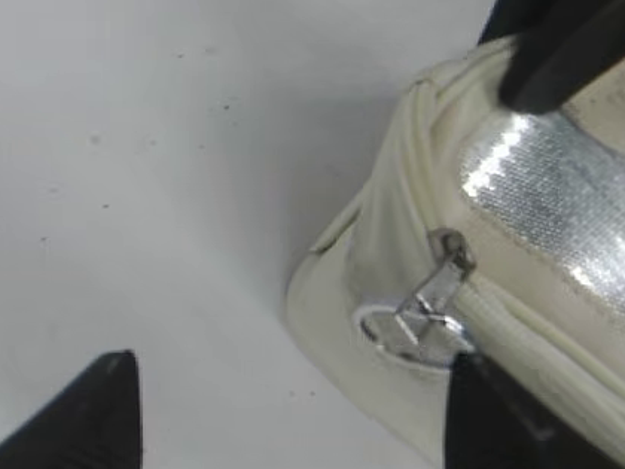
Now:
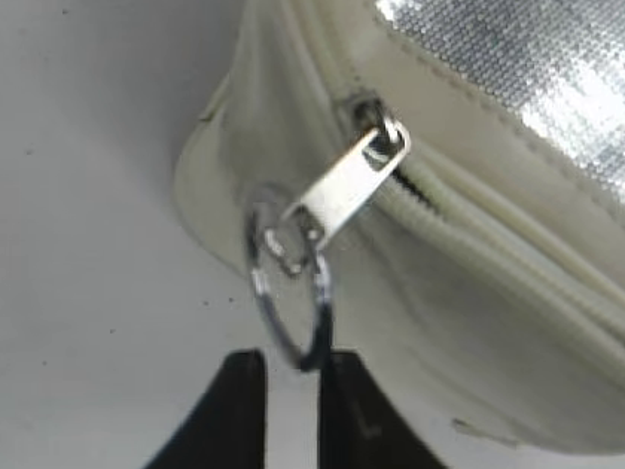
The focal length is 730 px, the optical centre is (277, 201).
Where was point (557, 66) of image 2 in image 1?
[594, 234]
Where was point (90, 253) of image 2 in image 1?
[211, 354]
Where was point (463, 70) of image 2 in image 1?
[524, 234]
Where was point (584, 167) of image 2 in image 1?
[615, 307]
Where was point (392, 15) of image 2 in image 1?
[473, 193]
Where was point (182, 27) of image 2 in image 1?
[293, 174]
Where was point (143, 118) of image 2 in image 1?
[259, 245]
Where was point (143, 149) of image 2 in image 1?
[258, 271]
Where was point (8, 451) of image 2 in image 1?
out of view
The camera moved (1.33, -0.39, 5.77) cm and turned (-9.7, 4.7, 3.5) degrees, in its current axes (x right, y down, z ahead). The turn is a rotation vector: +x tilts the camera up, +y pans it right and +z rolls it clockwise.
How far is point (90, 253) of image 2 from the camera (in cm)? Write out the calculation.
In image 1: (211, 354)
Lens distortion: small
Corrected for the turn = (211, 354) rotated by (9.7, -4.7, -3.5) degrees = (158, 235)
Parallax in x = 158 - 90 = 68 px
Pixels from centre = 158 - 277 = -119 px
Depth = (focal length * move right - pixels from centre * move ahead) / parallax = (730 * 1.33 - (-119) * 5.77) / 68 = (970.9 - (-686.63)) / 68 = 1657.53 / 68 = 24.4 cm
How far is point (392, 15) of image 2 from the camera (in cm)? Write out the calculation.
In image 1: (473, 193)
Lens distortion: small
Corrected for the turn = (473, 193) rotated by (9.7, -4.7, -3.5) degrees = (408, 59)
Parallax in y = 59 - 15 = 44 px
Pixels from centre = 59 - 201 = -142 px
Depth = (focal length * move down - pixels from centre * move ahead) / parallax = (730 * (-0.39) - (-142) * 5.77) / 44 = (-284.7 - (-819.34)) / 44 = 534.64 / 44 = 12.2 cm
